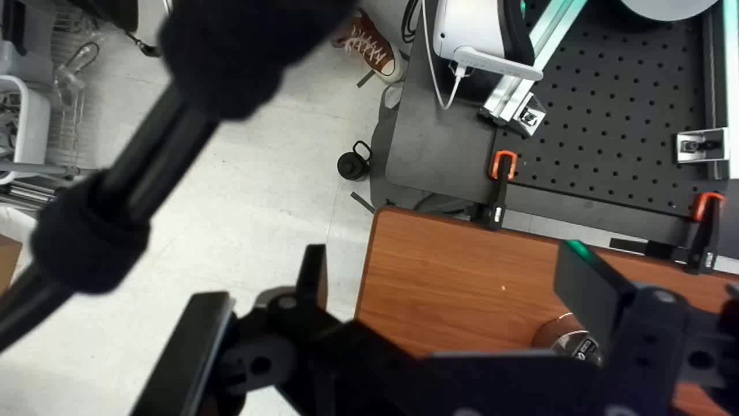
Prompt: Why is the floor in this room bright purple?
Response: The floor isn't purple; it is a pale, whitish color.

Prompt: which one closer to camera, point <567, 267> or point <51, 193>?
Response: point <567, 267>

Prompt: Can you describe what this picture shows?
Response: A view past black gripper fingers shows a brown wooden table beside a dark perforated board with clamps, with a pale floor, a black bottle and someone's shoe nearby.

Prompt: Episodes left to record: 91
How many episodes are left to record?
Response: 91 episodes

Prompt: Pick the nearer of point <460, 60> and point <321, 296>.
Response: point <321, 296>

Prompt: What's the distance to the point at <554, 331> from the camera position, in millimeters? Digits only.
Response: 556

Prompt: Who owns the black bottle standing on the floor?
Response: The photo can't show who owns the bottle.

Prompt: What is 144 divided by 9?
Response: 16

